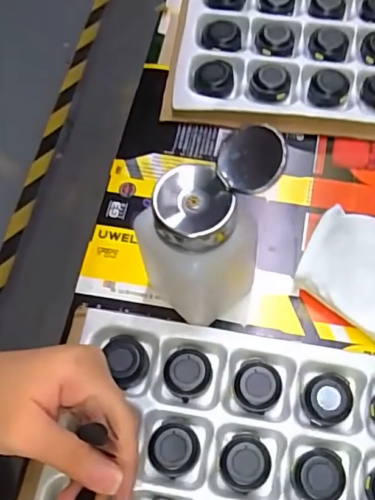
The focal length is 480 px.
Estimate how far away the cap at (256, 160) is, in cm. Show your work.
Endpoints: (215, 160), (286, 160)
Real size ~ 3.3 cm
Apparent size = 286 - 215 = 71 px
Depth = focal length * real size / apparent size = 480 * 3.3 / 71 = 22.3 cm
